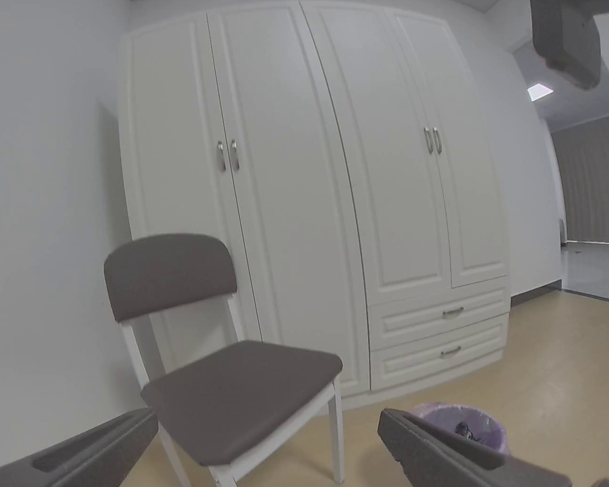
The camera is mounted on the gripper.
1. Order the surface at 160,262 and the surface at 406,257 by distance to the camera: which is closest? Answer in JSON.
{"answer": "surface at 160,262"}
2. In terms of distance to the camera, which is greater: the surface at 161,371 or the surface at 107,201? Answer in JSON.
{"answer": "surface at 107,201"}
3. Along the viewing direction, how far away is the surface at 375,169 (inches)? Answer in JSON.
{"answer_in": 35.5}
